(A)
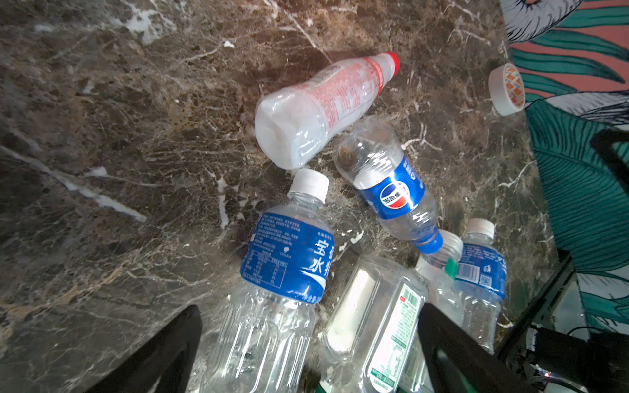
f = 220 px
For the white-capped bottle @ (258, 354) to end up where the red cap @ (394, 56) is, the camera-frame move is 13 cm right, 24 cm up and 13 cm forward.
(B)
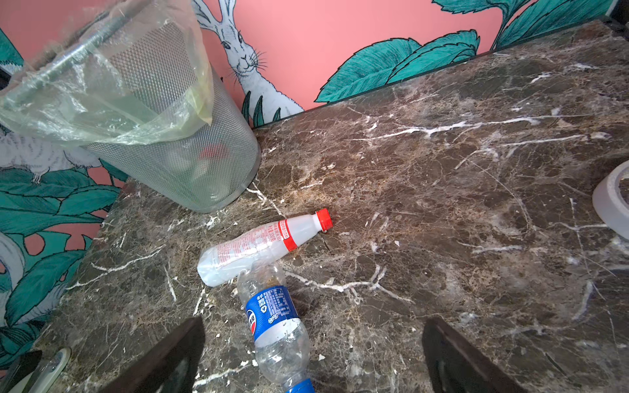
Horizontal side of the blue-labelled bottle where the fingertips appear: right
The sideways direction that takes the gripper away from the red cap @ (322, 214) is left.
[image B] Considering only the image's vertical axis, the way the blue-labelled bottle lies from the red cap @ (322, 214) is down.
